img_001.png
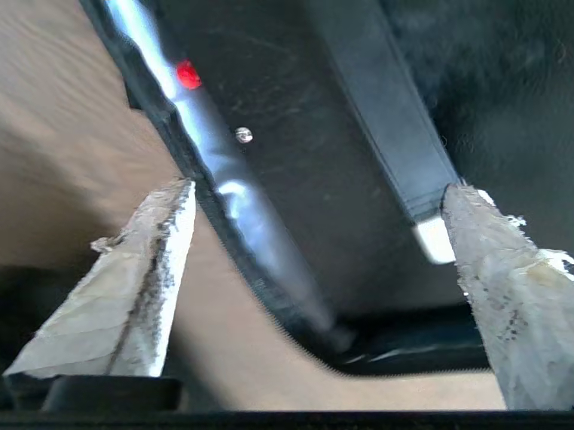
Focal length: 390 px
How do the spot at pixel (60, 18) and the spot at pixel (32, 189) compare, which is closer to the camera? spot at pixel (60, 18)
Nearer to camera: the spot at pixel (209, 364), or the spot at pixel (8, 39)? spot at pixel (8, 39)
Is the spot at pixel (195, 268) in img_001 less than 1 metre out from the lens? yes
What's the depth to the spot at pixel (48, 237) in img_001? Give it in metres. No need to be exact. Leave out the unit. 0.60
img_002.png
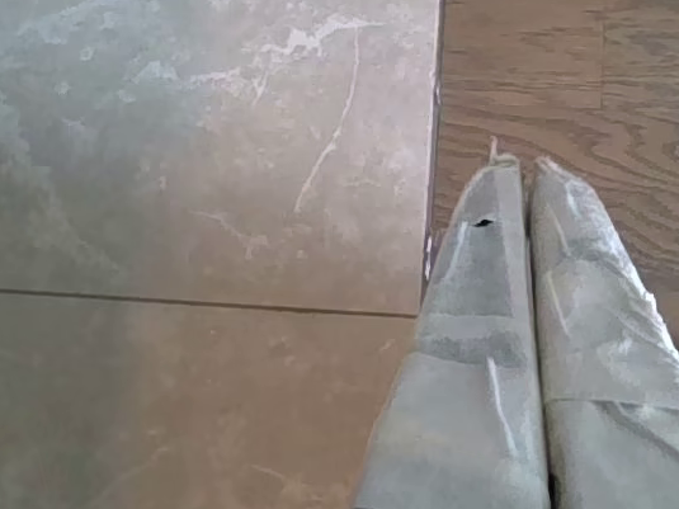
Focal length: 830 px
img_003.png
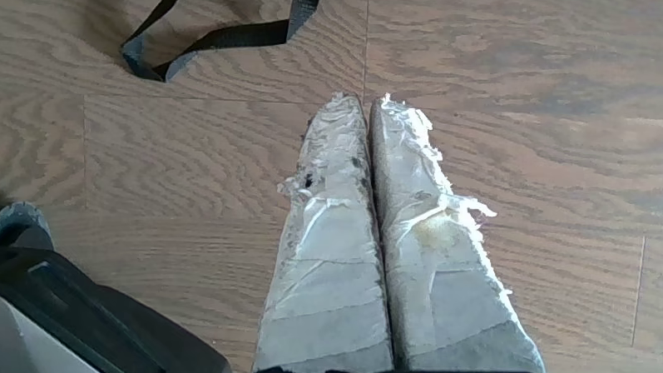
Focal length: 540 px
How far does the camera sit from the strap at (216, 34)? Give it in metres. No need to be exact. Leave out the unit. 0.55
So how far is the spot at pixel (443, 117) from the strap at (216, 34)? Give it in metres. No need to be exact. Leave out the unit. 0.26
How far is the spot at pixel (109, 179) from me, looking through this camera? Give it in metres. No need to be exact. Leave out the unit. 0.58
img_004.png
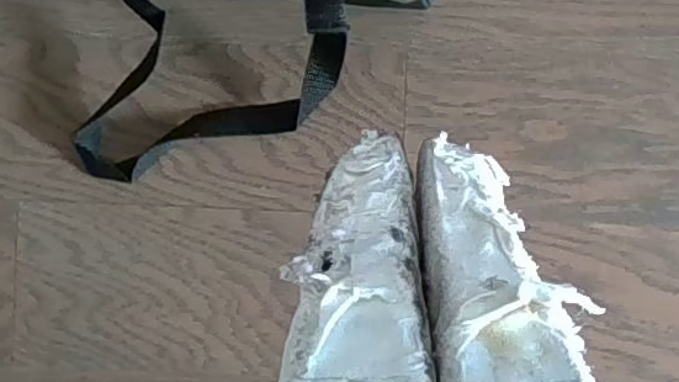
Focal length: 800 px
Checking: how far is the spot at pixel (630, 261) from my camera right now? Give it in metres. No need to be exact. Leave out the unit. 0.61
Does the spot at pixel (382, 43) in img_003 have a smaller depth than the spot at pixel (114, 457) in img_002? yes
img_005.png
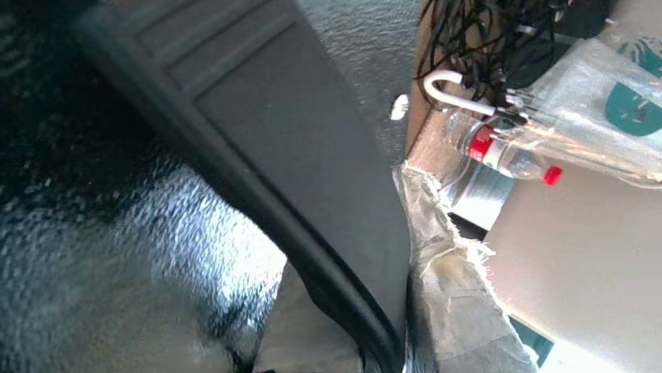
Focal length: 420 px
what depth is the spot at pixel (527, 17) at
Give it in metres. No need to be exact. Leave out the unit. 0.67
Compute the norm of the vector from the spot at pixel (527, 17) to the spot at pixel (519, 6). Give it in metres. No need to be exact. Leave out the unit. 0.03
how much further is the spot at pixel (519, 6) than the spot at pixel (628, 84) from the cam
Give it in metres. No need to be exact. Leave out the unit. 0.17
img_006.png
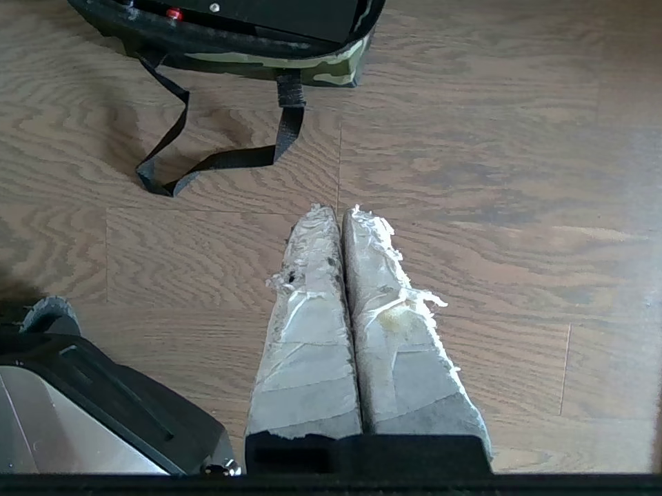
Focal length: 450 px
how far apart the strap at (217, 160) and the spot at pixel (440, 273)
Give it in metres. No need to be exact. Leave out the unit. 0.32
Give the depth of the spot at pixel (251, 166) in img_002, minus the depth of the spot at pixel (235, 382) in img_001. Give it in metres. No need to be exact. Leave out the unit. 0.09
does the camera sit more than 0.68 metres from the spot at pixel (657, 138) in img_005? no
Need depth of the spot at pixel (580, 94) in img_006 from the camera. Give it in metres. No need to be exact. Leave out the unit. 0.57
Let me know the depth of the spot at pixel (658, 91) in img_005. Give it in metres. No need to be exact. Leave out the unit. 0.47
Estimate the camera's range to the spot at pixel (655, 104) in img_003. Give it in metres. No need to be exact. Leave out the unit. 0.57
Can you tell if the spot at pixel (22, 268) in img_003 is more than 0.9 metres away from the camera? no
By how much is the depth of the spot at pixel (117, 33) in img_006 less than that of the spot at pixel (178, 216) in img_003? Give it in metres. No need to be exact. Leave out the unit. 0.16
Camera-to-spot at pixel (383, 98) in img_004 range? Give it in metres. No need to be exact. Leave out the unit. 0.62
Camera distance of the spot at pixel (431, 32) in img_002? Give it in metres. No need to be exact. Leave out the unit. 0.66
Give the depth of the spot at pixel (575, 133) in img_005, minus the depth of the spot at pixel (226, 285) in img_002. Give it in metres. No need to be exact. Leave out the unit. -0.14
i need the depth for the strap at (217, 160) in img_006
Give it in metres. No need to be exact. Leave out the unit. 0.55
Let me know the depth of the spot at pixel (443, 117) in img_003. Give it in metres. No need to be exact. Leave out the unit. 0.57
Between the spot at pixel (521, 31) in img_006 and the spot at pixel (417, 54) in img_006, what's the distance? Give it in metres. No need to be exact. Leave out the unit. 0.13
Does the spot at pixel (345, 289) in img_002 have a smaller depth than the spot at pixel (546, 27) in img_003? no
